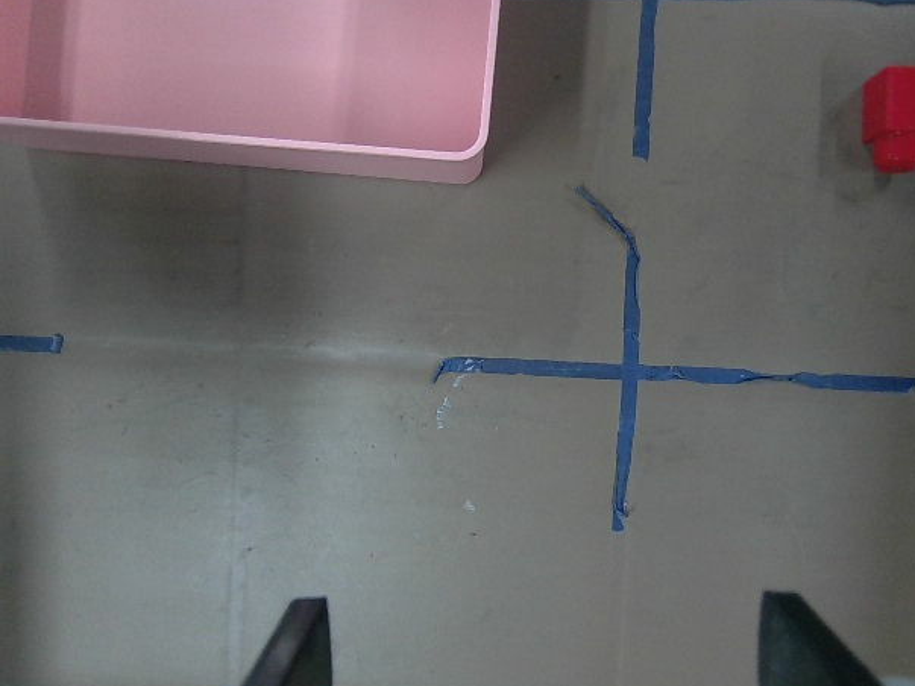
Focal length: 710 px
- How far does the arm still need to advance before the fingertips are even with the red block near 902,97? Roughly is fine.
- 27cm
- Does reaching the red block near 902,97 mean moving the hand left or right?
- Right
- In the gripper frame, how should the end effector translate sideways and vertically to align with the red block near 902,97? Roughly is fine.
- Right 22cm; up 18cm
